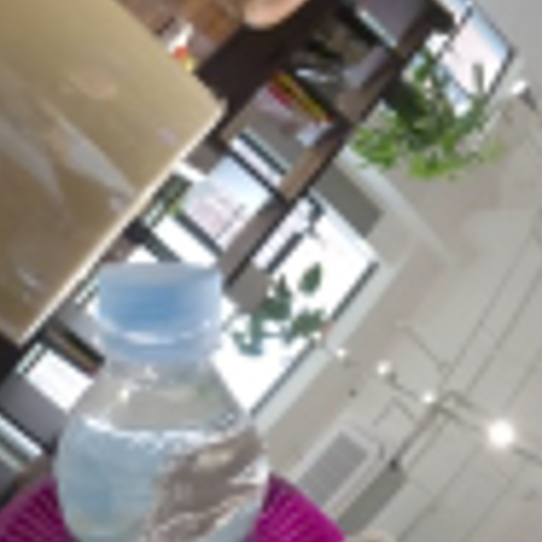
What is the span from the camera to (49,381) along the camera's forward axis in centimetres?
529.4

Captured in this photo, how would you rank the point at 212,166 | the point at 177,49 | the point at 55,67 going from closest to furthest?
1. the point at 55,67
2. the point at 177,49
3. the point at 212,166

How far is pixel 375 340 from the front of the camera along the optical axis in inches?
252.96

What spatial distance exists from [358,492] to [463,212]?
13.784ft

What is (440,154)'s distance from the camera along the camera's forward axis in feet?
6.538

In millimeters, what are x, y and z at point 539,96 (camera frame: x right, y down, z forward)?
(3684, -2193, 5730)

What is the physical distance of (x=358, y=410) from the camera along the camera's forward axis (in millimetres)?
5832

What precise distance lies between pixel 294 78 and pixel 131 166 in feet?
5.655

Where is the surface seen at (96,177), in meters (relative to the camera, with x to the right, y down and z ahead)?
(-0.029, -0.016, 0.081)

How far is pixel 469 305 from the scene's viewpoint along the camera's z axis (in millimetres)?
5646

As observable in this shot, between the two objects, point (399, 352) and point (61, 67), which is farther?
point (399, 352)

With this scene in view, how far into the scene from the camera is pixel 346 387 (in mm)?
6275

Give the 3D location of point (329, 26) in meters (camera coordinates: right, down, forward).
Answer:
(0.258, -0.902, 1.752)

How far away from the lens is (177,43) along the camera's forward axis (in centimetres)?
39.4

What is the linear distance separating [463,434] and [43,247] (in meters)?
4.832

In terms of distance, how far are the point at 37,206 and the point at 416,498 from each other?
474.6 cm

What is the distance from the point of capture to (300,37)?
64.79 inches

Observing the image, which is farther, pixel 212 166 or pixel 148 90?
pixel 212 166

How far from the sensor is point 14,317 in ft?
0.294

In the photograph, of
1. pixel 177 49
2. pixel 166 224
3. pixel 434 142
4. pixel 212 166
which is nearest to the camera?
pixel 177 49

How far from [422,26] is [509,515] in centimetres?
325.5

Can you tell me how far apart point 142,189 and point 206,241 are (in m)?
5.731

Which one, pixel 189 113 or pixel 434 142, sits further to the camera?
pixel 434 142
